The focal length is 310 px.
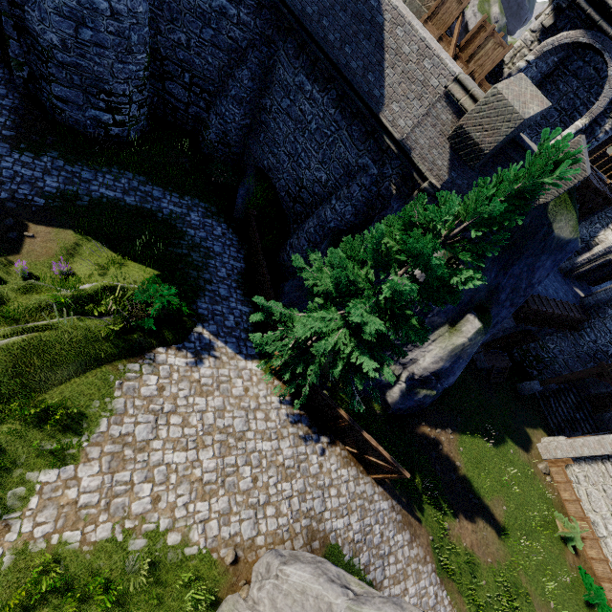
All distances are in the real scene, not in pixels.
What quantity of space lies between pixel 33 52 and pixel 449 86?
1629cm

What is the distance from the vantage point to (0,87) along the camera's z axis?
1314cm

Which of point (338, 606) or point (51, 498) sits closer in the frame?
point (338, 606)

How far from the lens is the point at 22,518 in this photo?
6.29 metres

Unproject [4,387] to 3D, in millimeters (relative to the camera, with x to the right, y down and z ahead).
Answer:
(-6790, 1840, 6887)

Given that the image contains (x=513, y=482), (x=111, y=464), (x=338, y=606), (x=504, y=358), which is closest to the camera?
(x=338, y=606)

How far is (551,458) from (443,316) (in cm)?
1558

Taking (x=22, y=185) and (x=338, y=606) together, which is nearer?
(x=338, y=606)

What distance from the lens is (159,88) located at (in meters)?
16.3

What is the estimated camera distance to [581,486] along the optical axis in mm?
19234

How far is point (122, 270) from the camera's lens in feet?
37.2

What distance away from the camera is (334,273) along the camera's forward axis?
8367mm

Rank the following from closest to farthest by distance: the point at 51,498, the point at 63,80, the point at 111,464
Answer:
the point at 51,498, the point at 111,464, the point at 63,80

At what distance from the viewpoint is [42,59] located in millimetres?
12516

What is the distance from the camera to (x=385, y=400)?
52.3ft

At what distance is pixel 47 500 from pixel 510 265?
55.6 ft

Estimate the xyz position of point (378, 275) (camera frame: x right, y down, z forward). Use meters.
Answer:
(3.28, -1.37, 13.92)

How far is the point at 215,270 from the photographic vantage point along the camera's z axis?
45.2 feet

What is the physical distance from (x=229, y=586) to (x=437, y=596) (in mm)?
10444

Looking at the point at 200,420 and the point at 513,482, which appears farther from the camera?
the point at 513,482

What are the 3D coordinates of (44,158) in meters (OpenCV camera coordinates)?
(-10.81, -6.11, 12.65)

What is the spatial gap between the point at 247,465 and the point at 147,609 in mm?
3622

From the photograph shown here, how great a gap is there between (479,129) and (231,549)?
13.8 meters
